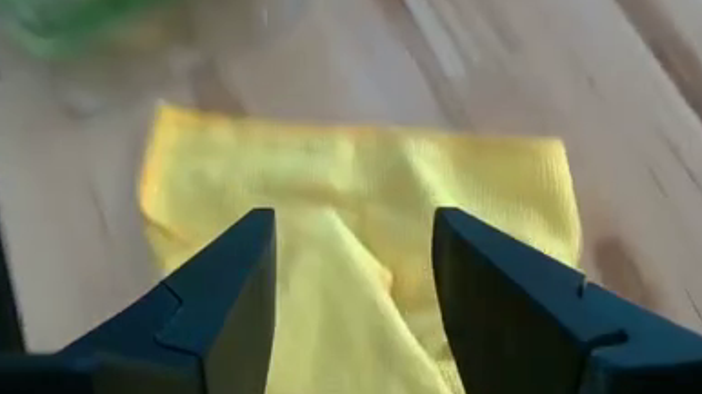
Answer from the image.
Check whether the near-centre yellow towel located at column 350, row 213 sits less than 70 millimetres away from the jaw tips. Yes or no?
No.
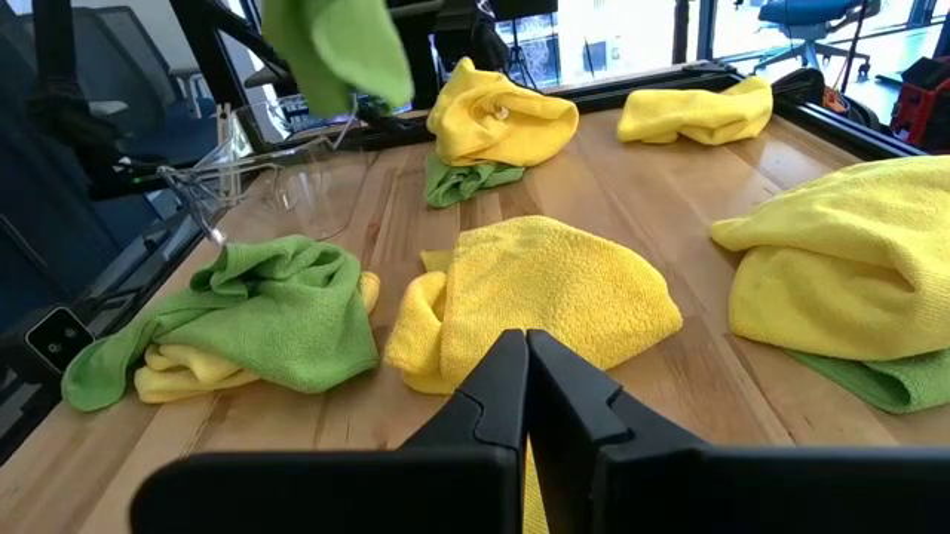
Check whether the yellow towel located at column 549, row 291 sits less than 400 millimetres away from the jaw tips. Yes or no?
Yes.
